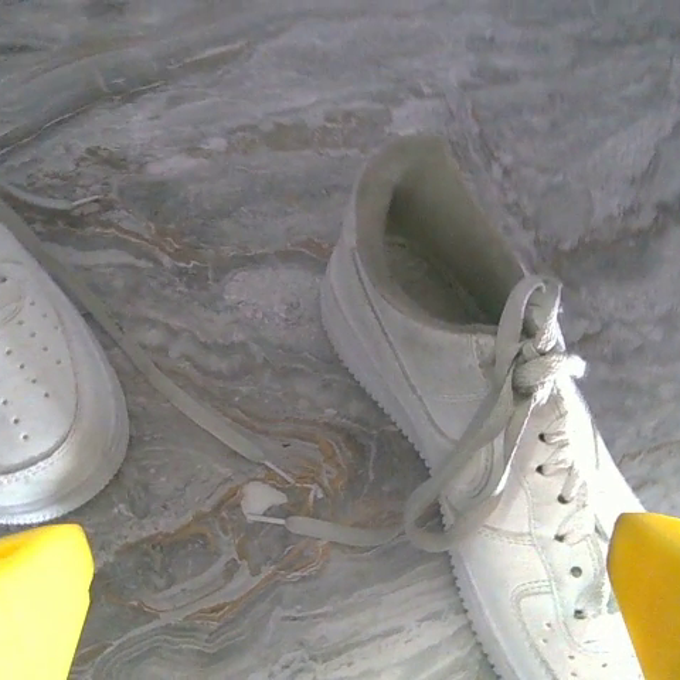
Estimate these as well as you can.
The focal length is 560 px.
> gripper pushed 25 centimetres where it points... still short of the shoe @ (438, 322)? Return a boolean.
False
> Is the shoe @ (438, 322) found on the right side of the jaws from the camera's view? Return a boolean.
True
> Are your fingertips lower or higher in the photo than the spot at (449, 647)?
Higher
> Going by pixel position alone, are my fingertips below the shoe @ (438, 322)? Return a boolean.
True
